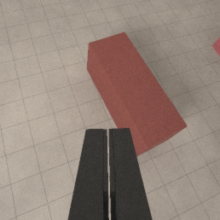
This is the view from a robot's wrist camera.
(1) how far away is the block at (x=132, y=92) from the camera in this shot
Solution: 0.254 m
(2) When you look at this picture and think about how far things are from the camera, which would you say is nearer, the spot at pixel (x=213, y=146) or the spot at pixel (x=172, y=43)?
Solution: The spot at pixel (x=213, y=146)
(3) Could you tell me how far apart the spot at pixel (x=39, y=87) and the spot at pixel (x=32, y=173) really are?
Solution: 0.114 m
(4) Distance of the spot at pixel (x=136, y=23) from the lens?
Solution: 0.381 m
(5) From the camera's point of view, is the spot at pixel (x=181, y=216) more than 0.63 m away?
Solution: No
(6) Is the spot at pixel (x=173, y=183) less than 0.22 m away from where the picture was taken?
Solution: No
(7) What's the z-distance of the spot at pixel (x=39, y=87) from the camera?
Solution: 0.311 m
